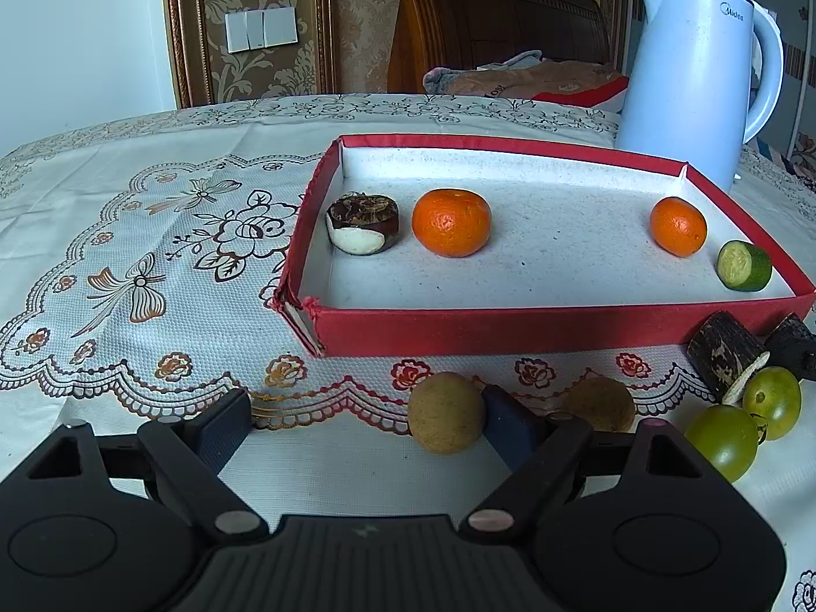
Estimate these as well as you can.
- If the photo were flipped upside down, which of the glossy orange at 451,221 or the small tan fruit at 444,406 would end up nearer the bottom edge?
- The glossy orange
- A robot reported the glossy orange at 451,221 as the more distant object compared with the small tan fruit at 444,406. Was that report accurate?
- Yes
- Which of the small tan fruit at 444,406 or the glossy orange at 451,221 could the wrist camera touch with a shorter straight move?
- The small tan fruit
